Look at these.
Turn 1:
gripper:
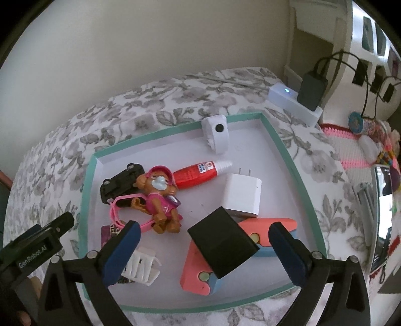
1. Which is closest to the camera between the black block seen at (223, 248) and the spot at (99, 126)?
The black block seen at (223, 248).
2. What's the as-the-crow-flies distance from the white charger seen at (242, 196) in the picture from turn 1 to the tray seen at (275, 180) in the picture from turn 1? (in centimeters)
6.5 cm.
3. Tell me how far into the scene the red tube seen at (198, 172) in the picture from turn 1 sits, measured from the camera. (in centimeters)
18.1 cm.
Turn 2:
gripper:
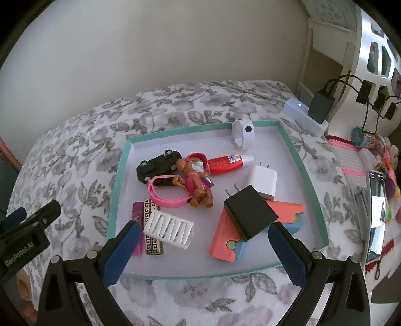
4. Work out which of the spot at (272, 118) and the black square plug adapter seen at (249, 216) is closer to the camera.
The black square plug adapter seen at (249, 216).
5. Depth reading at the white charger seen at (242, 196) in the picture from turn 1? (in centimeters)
15.4 cm.
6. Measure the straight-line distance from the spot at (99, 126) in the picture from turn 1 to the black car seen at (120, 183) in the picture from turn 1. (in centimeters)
22.9 cm.
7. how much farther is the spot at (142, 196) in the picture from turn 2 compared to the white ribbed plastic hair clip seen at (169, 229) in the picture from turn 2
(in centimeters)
7.5 cm.
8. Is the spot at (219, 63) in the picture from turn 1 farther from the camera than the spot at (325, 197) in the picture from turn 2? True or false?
True.
